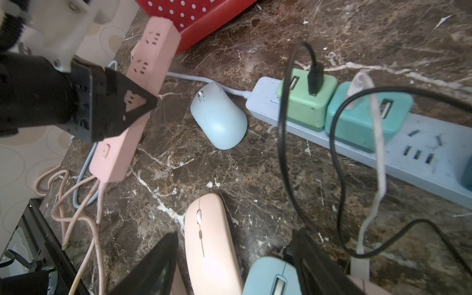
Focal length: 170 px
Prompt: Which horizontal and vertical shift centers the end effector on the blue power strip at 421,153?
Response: 13.7 centimeters right, then 2.9 centimeters up.

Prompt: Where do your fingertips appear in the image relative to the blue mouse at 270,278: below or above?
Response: Above.

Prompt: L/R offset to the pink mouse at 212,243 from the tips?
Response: 2.5 centimeters left.

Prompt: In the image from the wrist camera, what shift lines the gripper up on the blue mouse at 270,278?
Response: 3.0 centimeters right, then 7.2 centimeters down.

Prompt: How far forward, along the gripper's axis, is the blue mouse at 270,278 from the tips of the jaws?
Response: 1.8 centimeters.

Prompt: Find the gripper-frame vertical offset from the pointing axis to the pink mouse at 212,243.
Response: 7.6 centimeters down.

